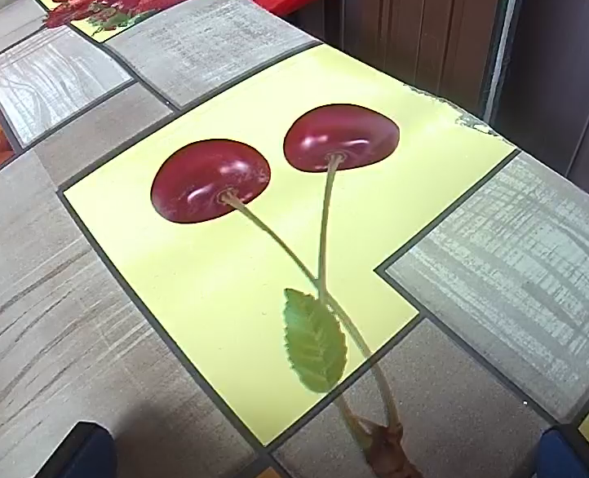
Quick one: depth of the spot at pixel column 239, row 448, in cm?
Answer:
Around 10.6 centimeters.
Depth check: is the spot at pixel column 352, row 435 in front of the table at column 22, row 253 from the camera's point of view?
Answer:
Yes.
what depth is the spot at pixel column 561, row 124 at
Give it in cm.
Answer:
Around 39.8 centimeters.
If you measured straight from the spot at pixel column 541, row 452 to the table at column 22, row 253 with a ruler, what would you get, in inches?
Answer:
Around 6.4 inches.
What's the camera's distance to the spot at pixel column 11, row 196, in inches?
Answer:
Around 6.6 inches.
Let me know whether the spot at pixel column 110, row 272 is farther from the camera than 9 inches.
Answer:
No.
